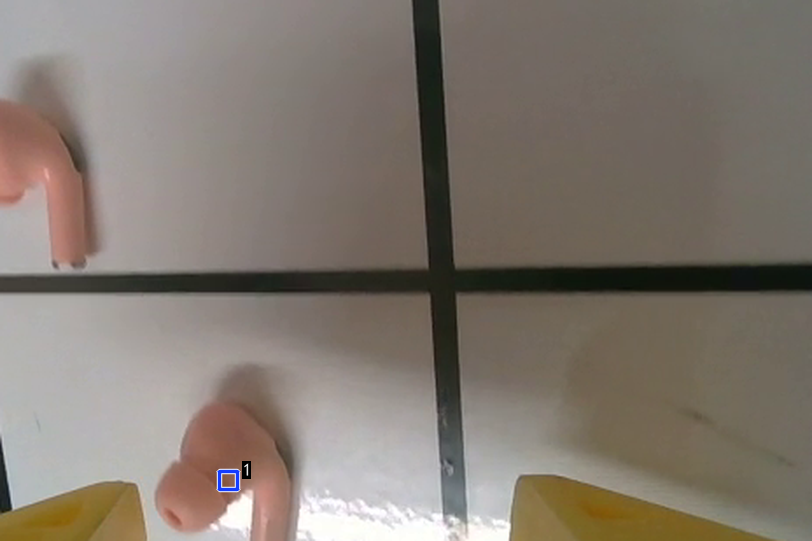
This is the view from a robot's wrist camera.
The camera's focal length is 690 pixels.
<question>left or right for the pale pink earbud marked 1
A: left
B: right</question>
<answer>A</answer>
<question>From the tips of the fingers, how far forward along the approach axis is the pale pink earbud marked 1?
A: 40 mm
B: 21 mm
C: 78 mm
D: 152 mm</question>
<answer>B</answer>
